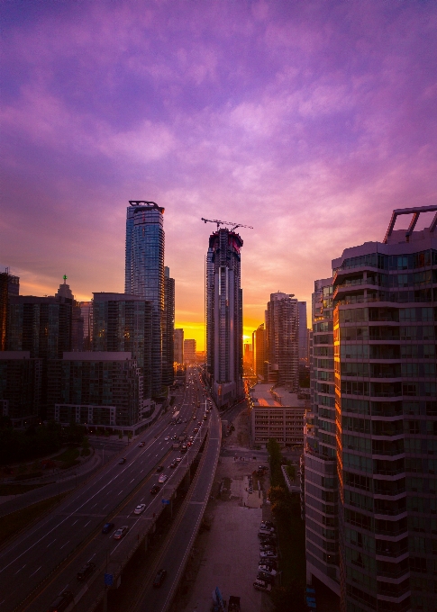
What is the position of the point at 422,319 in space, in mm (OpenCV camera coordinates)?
(18037, 1237, 32125)

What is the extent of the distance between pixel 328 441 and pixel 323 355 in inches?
435

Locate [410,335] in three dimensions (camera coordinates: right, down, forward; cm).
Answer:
(1712, 261, 3234)

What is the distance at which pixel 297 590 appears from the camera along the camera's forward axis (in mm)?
42844

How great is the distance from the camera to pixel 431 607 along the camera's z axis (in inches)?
1221

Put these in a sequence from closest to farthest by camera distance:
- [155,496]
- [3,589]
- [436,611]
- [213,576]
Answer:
1. [436,611]
2. [3,589]
3. [213,576]
4. [155,496]

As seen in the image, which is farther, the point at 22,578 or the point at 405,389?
the point at 22,578

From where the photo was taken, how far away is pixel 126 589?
155 feet

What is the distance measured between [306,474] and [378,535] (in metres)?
16.7

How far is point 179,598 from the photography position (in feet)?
158

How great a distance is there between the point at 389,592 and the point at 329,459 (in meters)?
14.4

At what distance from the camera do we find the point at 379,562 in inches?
1232

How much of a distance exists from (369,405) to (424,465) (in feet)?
22.3

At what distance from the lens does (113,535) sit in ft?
177

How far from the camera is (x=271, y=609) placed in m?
46.4

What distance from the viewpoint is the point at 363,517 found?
106 ft

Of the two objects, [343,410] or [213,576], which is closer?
[343,410]

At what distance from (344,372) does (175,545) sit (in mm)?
42216

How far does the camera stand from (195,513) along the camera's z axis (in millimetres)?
66062

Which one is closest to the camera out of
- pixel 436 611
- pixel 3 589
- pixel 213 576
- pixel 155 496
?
pixel 436 611

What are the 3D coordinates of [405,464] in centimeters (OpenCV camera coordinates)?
(1638, 1396, 3184)

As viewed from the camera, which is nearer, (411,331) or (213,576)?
(411,331)

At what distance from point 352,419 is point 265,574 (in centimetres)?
3510
